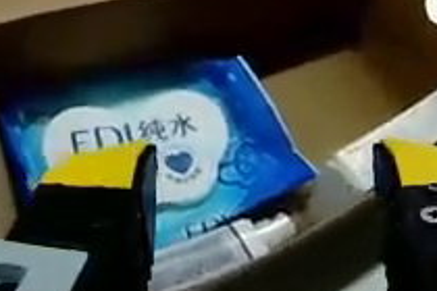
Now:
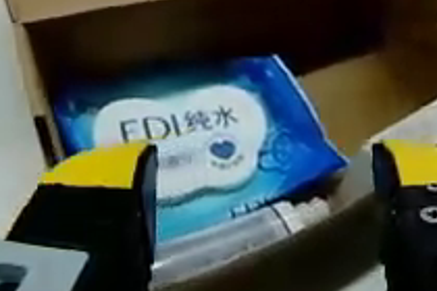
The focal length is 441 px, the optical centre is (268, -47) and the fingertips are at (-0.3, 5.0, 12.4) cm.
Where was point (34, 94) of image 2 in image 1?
out of view
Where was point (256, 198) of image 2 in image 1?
[215, 215]
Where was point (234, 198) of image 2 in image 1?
[191, 215]
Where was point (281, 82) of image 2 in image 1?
[245, 85]
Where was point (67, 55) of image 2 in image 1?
[15, 61]
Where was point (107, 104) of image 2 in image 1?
[57, 114]
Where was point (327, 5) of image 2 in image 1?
out of view
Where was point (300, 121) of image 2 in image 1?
[265, 129]
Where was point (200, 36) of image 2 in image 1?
[160, 37]
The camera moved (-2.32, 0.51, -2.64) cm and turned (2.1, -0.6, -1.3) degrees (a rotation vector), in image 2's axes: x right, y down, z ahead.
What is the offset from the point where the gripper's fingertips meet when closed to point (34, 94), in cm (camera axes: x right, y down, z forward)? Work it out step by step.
Same point in image 1: out of view, so can't triangulate
Estimated depth ≈ 17.9 cm
Right of the camera ≈ -11.1 cm
Down from the camera ≈ 6.7 cm
From the fingertips = (right, down, depth) - fingertips = (-11.1, 6.7, 17.9) - (-0.3, 5.0, 12.4) = (-10.8, 1.7, 5.5) cm
Would closing now pinch that exact spot? no
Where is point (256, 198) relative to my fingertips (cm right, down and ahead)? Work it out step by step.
Same point in image 1: (215, 215)
Lens distortion: too large to triangulate
Estimated depth ≈ 22.5 cm
Right of the camera ≈ -0.7 cm
Down from the camera ≈ 14.1 cm
From the fingertips = (right, down, depth) - fingertips = (-0.7, 14.1, 22.5) - (-0.3, 5.0, 12.4) = (-0.4, 9.1, 10.1) cm
Would closing now pinch that exact spot? no
